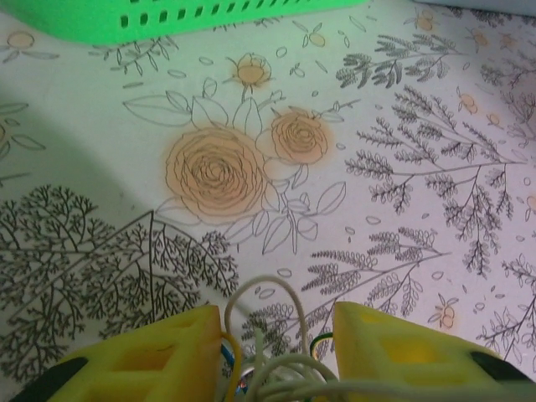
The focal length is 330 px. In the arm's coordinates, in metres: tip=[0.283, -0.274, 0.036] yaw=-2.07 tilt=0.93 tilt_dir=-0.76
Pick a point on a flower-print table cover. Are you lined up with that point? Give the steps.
Flower-print table cover: pixel (343, 152)
Going straight down, the gripper lands at: (259, 325)
Offset right in the picture ~ 0.039 m
Offset up in the picture ~ 0.075 m
Picture right, in the arm's axes = (cos(yaw), sin(yaw)) = (cos(-2.07), sin(-2.07)) = (-0.479, -0.878)
Picture up, in the arm's axes = (-sin(yaw), cos(yaw)) = (0.878, -0.479)
Move = offset right * picture right + offset up * picture up = 0.039 * (-0.479, -0.878) + 0.075 * (0.878, -0.479) = (0.047, -0.070) m
Goal = tip + move = (0.283, -0.274) + (0.047, -0.070) = (0.330, -0.344) m
Distance to move = sqrt(0.047**2 + (-0.070)**2) = 0.084 m
Lined up (within 0.02 m)? 0.084 >= 0.02, so no
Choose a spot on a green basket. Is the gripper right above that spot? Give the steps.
Green basket: pixel (90, 21)
Going straight down, the gripper lands at: (259, 325)
Offset right in the picture ~ -0.067 m
Offset up in the picture ~ 0.094 m
Picture right, in the arm's axes = (cos(yaw), sin(yaw)) = (cos(-2.07), sin(-2.07)) = (-0.479, -0.878)
Picture up, in the arm's axes = (-sin(yaw), cos(yaw)) = (0.878, -0.479)
Move = offset right * picture right + offset up * picture up = -0.067 * (-0.479, -0.878) + 0.094 * (0.878, -0.479) = (0.115, 0.014) m
Goal = tip + move = (0.283, -0.274) + (0.115, 0.014) = (0.398, -0.260) m
Distance to move = sqrt(0.115**2 + 0.014**2) = 0.116 m
Lined up (within 0.02 m)? 0.116 >= 0.02, so no
